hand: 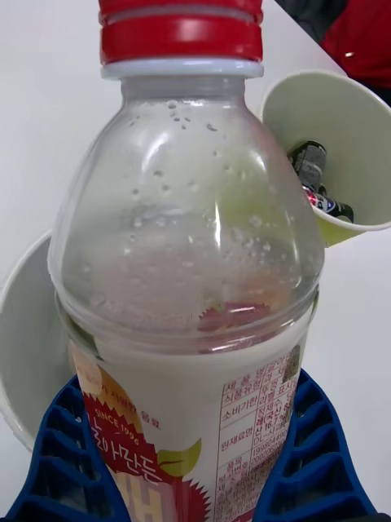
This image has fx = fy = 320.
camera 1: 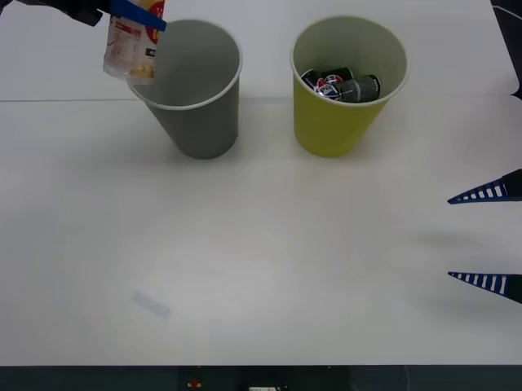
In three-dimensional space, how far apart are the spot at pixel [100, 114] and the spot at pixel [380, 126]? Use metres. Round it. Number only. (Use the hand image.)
0.44
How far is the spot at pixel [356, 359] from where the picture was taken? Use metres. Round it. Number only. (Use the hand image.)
0.53
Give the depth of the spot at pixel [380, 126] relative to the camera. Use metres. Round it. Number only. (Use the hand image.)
0.40
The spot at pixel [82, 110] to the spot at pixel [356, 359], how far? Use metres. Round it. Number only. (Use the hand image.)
0.63
